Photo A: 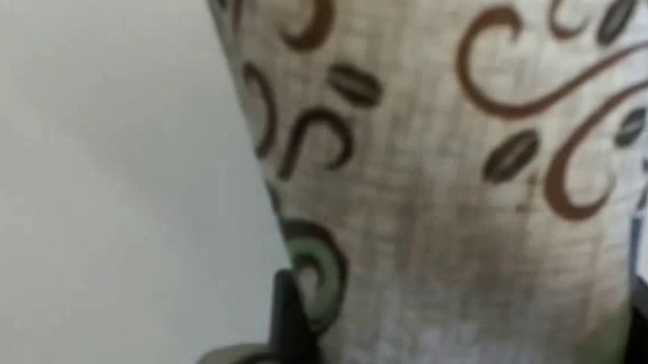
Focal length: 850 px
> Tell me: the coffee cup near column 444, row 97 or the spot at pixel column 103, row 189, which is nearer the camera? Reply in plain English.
The coffee cup near column 444, row 97 is nearer the lens.
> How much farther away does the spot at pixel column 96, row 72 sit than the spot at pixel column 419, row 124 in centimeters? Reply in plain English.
The spot at pixel column 96, row 72 is farther by 13.8 centimeters.
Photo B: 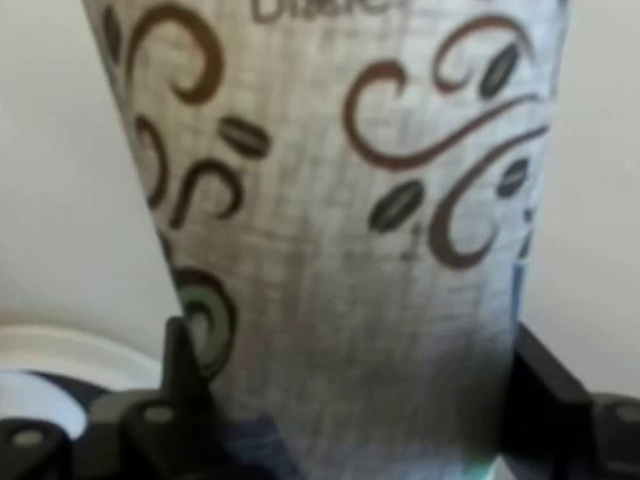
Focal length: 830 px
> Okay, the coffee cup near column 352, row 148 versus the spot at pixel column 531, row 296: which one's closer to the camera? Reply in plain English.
It looks like the coffee cup near column 352, row 148 is nearer.
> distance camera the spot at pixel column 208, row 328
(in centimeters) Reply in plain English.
The camera is 13.0 centimeters from the spot at pixel column 208, row 328.
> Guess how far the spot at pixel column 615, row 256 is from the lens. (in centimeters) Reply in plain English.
Close to 40.2 centimeters.
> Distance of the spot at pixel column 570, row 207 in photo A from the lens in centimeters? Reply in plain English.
About 12.8 centimeters.
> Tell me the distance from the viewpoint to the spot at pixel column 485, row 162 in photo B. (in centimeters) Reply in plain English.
12.1 centimeters.
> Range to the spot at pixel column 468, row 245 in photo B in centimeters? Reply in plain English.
Around 12.7 centimeters.
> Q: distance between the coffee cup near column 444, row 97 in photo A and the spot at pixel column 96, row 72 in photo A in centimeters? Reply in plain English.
About 16.5 centimeters.
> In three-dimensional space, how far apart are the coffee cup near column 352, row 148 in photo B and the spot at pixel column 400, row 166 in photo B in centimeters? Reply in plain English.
Estimated: 0.7 centimeters.
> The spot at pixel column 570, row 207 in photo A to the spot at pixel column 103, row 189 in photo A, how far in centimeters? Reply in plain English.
Just about 17.4 centimeters.
